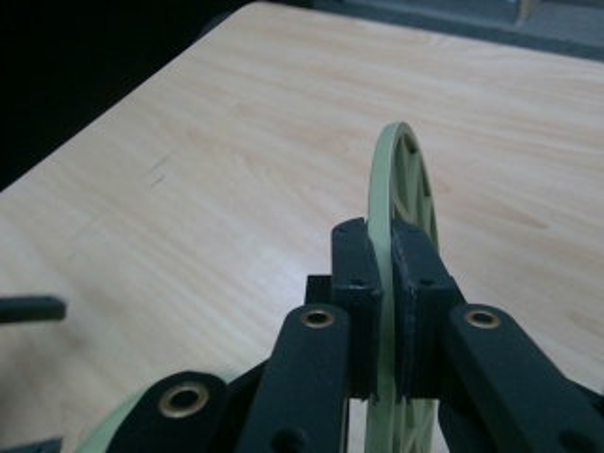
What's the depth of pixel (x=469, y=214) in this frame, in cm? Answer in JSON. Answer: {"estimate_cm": 28.9}
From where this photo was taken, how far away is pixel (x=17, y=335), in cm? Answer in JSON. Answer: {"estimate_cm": 34.6}
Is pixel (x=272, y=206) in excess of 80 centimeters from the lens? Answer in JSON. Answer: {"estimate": false}
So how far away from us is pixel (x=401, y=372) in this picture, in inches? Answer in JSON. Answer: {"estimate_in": 3.2}
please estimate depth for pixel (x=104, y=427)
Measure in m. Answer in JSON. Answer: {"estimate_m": 0.270}
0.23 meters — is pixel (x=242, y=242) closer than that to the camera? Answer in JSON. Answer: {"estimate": false}
